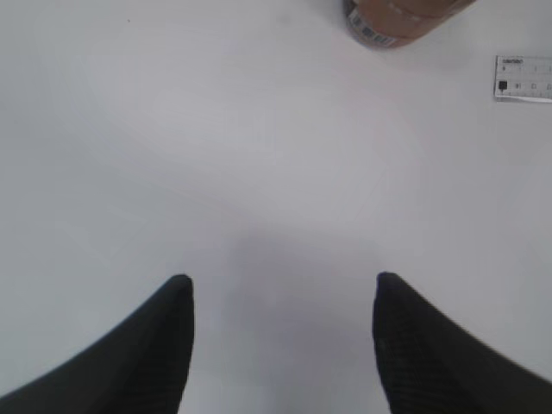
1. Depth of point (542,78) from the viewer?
approximately 27.4cm
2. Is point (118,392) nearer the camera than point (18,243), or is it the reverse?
point (118,392)
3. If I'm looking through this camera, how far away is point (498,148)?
approximately 27.7cm
